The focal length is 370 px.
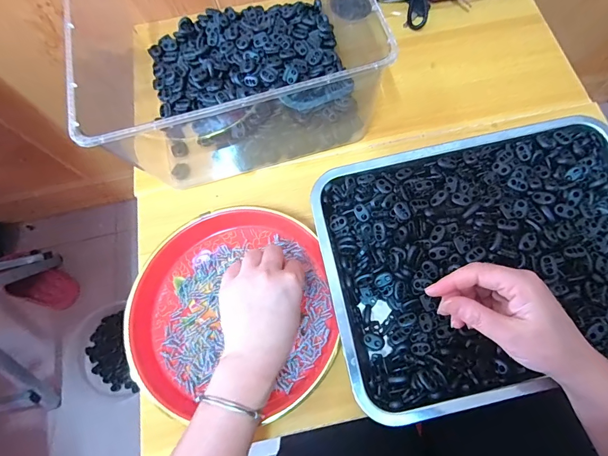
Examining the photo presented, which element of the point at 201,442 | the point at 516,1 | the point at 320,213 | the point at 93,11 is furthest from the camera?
the point at 93,11

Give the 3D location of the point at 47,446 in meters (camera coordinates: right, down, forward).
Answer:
(-0.582, 0.501, 0.905)

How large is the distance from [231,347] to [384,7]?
0.570 metres

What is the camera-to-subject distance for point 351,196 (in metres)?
0.405

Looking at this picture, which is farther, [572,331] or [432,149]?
[432,149]

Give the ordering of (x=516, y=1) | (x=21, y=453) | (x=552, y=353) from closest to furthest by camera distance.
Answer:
(x=552, y=353)
(x=516, y=1)
(x=21, y=453)

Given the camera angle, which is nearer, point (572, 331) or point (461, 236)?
point (572, 331)

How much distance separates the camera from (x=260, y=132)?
465 millimetres

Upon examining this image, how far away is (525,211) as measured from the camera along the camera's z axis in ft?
1.162

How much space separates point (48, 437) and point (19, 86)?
76.9 cm

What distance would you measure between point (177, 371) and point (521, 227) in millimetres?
382

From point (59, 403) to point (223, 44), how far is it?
918 mm

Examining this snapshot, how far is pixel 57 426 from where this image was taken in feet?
3.015

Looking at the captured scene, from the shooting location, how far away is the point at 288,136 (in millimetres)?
466

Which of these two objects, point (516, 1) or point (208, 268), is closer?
point (208, 268)

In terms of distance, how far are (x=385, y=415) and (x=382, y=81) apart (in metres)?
0.421

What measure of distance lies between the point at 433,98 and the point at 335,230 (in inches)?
10.13

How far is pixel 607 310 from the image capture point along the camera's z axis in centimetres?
34.1

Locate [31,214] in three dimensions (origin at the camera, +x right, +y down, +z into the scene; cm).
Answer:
(-78.8, -3.9, 115.7)

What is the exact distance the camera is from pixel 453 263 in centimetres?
35.6

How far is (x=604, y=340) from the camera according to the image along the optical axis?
335mm

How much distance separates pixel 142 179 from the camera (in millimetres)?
501

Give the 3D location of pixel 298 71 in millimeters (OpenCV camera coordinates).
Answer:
(-6, -202, 477)
